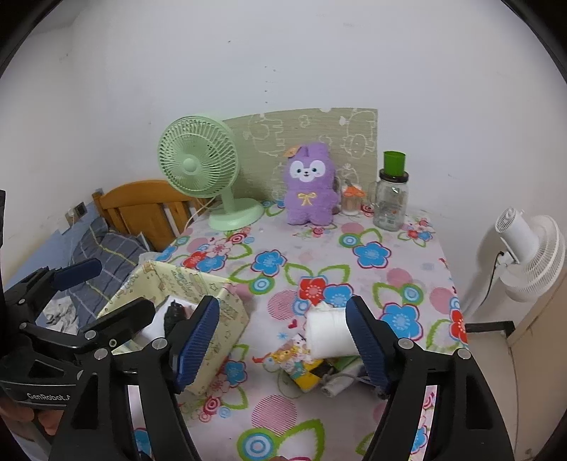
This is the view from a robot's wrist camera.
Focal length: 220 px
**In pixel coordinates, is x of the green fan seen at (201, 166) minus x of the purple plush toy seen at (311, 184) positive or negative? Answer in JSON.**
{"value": "negative"}

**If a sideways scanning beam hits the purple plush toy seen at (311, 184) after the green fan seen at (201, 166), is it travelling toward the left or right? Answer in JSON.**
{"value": "right"}

